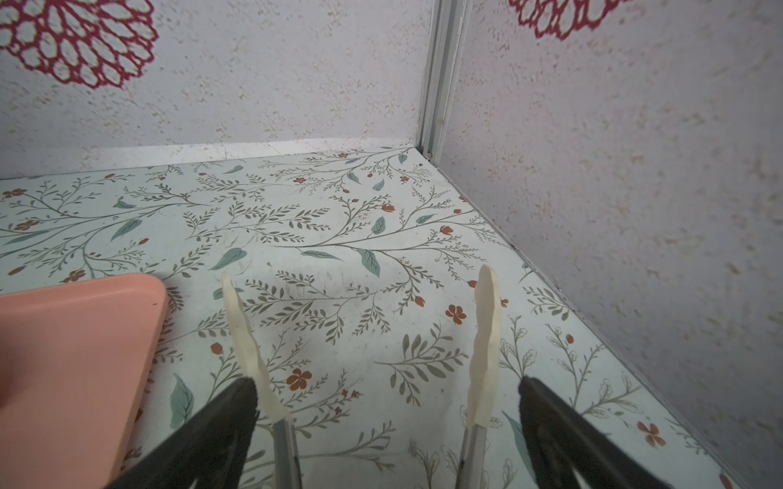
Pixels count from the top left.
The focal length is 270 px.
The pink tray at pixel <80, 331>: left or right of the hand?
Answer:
left
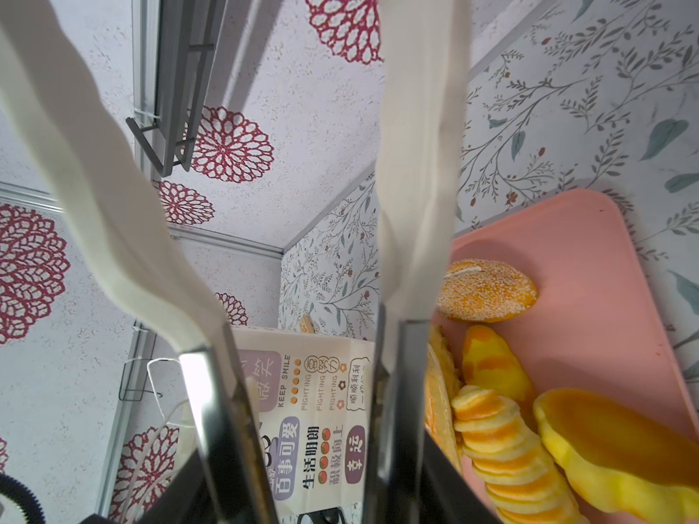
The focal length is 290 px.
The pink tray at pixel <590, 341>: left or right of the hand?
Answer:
right
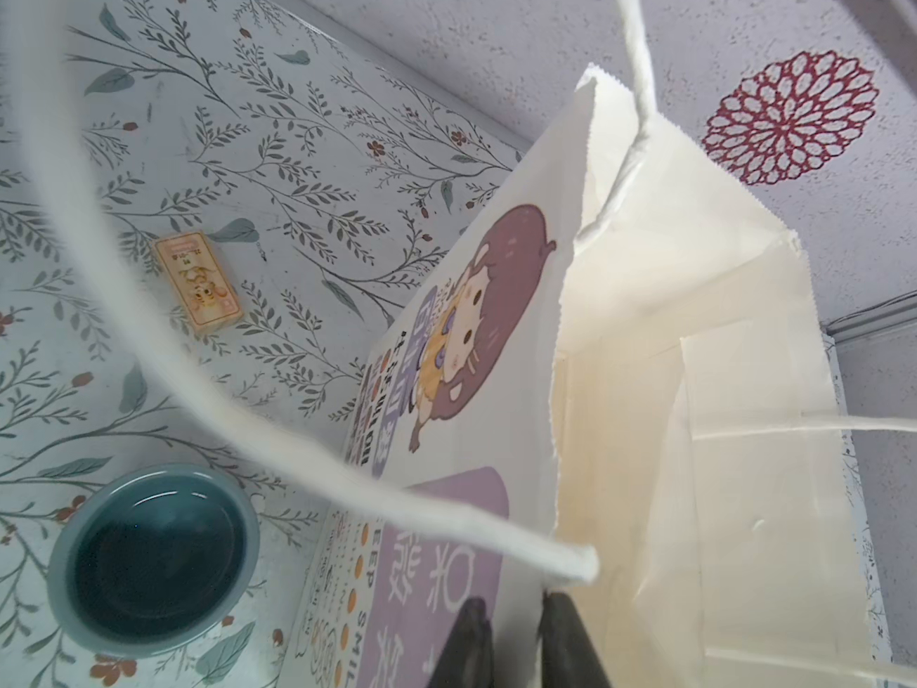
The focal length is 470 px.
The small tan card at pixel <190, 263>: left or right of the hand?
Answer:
left
